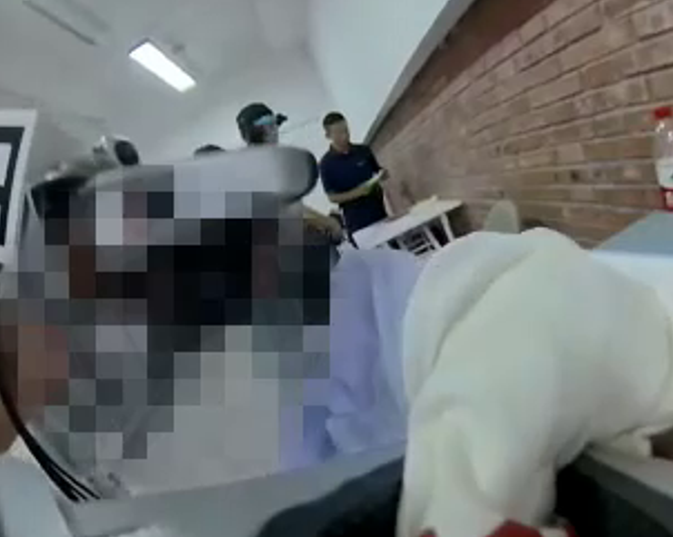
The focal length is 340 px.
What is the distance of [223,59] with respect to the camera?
4026mm

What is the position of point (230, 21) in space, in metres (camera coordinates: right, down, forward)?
(-1.250, -2.393, 3.202)

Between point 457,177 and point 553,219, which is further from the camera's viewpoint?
point 457,177

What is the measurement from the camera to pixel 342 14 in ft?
6.07

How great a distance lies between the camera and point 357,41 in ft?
5.84

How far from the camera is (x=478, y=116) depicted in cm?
113.7

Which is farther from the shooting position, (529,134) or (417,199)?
(417,199)

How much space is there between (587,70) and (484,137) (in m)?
0.62

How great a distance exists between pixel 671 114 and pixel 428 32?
851mm

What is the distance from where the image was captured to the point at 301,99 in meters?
4.25

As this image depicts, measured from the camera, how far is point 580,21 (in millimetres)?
492

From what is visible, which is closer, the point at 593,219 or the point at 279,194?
the point at 279,194

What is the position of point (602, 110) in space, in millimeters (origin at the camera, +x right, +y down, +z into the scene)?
(553, -376, 545)

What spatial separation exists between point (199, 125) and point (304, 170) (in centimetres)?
494.6

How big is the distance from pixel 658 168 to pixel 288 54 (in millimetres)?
4609

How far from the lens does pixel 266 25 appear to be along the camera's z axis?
3507 mm

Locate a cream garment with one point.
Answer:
[540,362]

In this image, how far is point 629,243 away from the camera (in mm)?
462
